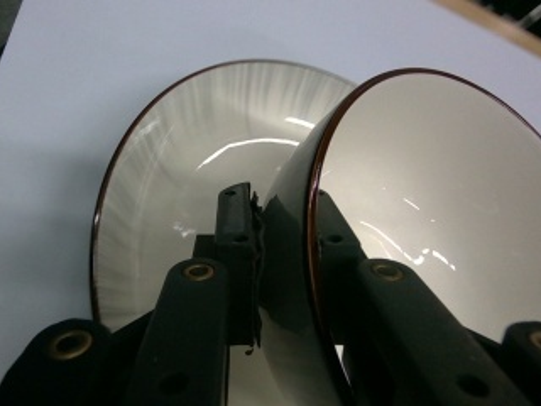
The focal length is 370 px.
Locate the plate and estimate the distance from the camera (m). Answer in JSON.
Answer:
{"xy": [168, 161], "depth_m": 0.132}

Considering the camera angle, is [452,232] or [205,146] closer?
[205,146]

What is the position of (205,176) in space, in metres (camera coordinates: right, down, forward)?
(-0.027, -0.011, 0.147)

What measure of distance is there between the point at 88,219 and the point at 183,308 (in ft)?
0.27

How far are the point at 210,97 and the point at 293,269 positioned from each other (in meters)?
0.09

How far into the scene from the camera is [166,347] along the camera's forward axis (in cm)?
5.3

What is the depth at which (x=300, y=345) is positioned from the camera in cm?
7.9

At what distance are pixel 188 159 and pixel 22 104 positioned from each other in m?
0.07

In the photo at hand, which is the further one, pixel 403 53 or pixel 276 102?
pixel 403 53

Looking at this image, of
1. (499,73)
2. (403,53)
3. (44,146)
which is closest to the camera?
(44,146)

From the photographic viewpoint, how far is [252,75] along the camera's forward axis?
15.6 cm

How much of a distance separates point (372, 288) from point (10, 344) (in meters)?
0.10

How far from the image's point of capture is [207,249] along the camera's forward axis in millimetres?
87

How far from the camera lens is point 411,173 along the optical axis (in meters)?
0.18

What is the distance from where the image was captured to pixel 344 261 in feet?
0.26

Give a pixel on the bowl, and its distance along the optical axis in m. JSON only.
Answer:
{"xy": [438, 203], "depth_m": 0.183}

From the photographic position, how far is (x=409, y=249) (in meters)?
0.19

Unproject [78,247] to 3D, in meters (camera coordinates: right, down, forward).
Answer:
(-0.066, 0.015, 0.120)

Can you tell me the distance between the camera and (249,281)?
7.9 cm
